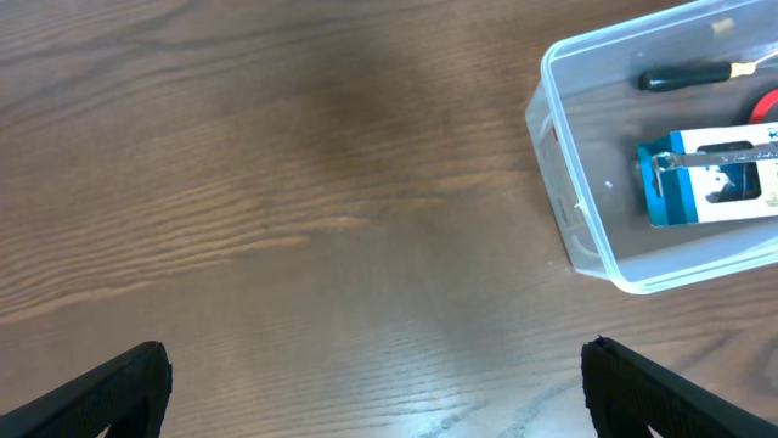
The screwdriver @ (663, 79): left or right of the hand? I'd say right.
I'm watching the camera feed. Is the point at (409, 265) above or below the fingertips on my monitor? The point at (409, 265) appears above the fingertips in the photo.
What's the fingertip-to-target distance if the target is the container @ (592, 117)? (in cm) 36.2 centimeters from the fingertips.
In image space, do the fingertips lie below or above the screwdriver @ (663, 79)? In the image, the fingertips are below the screwdriver @ (663, 79).
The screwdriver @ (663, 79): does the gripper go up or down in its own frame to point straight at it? The gripper should go up.
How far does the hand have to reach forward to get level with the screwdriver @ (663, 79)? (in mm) I'd say 302 millimeters.
